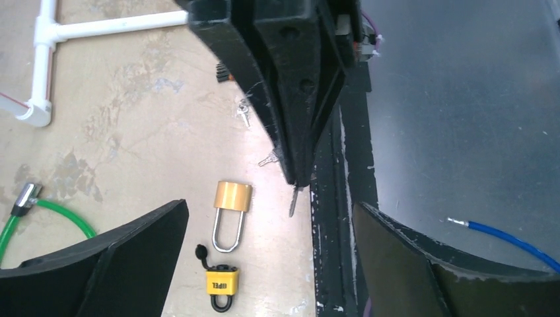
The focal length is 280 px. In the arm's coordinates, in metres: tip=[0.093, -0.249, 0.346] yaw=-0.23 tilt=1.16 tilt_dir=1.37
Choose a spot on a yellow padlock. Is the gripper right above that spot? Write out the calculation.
Yellow padlock: at (232, 199)
Going straight down, the gripper lands at: (289, 238)
Gap right in the image ≈ -0.094 m
Gap up in the image ≈ 0.062 m
Image right, in the arm's axes = (cos(yaw), sin(yaw)) = (cos(-0.23), sin(-0.23)) = (0.974, -0.228)
Image up, in the arm's axes = (-sin(yaw), cos(yaw)) = (0.228, 0.974)
Move = gap right · image right + gap up · image up = -0.094 · (0.974, -0.228) + 0.062 · (0.228, 0.974) = (-0.077, 0.082) m
Goal = tip + move = (0.093, -0.249) + (-0.077, 0.082) = (0.016, -0.167) m
Distance to move = √((-0.077)² + 0.082²) = 0.112 m
Lined up (within 0.02 m)? 0.112 ≥ 0.02, so no
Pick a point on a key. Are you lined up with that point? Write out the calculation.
Key: at (263, 162)
Going straight down, the gripper lands at: (289, 238)
Gap right in the image ≈ -0.046 m
Gap up in the image ≈ 0.131 m
Image right, in the arm's axes = (cos(yaw), sin(yaw)) = (cos(-0.23), sin(-0.23)) = (0.974, -0.228)
Image up, in the arm's axes = (-sin(yaw), cos(yaw)) = (0.228, 0.974)
Move = gap right · image right + gap up · image up = -0.046 · (0.974, -0.228) + 0.131 · (0.228, 0.974) = (-0.015, 0.138) m
Goal = tip + move = (0.093, -0.249) + (-0.015, 0.138) = (0.078, -0.111) m
Distance to move = √((-0.015)² + 0.138²) = 0.139 m
Lined up (within 0.02 m)? 0.139 ≥ 0.02, so no
